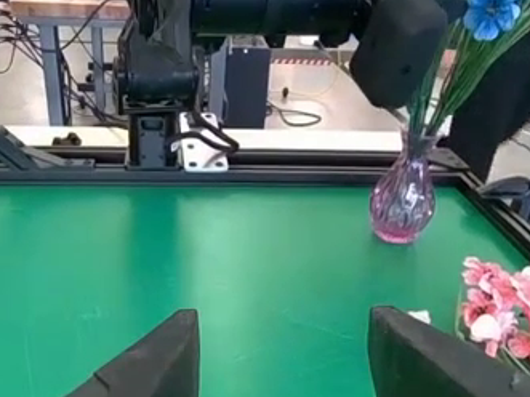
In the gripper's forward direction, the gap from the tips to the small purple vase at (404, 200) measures 38.4 centimeters.
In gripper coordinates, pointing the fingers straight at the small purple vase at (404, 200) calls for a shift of 15.9 centimeters to the right and 7.8 centimeters down.
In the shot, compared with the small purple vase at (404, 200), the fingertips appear lower.
